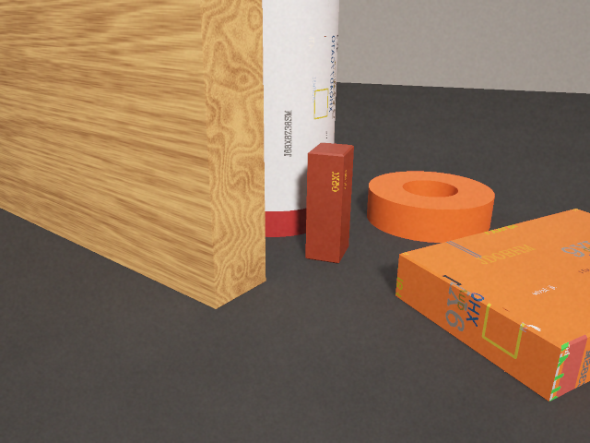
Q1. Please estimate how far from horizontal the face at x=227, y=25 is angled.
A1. roughly 90°

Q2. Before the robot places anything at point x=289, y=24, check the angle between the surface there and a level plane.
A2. roughly 90°

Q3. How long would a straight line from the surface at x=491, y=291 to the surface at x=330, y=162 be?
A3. roughly 9 cm

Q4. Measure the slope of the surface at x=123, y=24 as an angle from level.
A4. roughly 90°

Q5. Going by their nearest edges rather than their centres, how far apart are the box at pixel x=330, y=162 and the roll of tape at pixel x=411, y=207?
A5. roughly 3 cm

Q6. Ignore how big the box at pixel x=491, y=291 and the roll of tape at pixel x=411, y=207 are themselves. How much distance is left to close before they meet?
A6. roughly 3 cm

